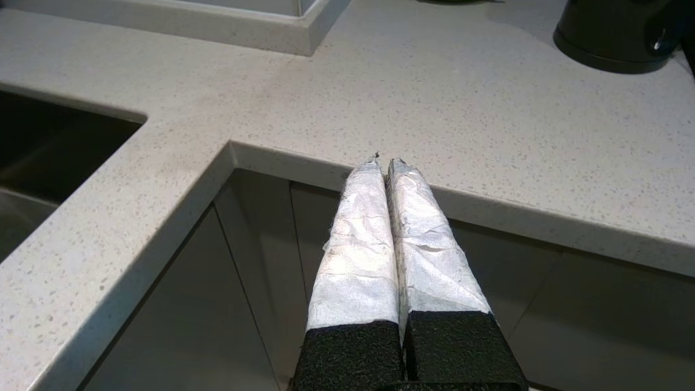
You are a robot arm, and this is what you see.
(1) Depth reading at the spot at x=532, y=160? [centimeters] Answer in JSON.
Solution: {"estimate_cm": 43.0}
(2) the camera and the spot at x=258, y=116 less than 30 cm apart? Answer in JSON.
Solution: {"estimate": false}
(3) When you look at this picture and think about how far things are from the camera, which would you say is nearer, the spot at x=540, y=59 or the spot at x=604, y=115? Answer in JSON.
Solution: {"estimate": "spot at x=604, y=115"}
(4) Find the depth of the spot at x=658, y=302. [centimeters] Answer in JSON.
Solution: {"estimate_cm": 45.0}
(5) What's the as-the-crow-flies distance from the spot at x=604, y=115 to the spot at x=658, y=302? [centimeters] Answer in JSON.
Solution: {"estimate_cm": 20.5}
(6) Tell me the distance between the spot at x=258, y=116 and the spot at x=540, y=59. [centimeters] Answer in JSON.
Solution: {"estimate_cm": 36.3}
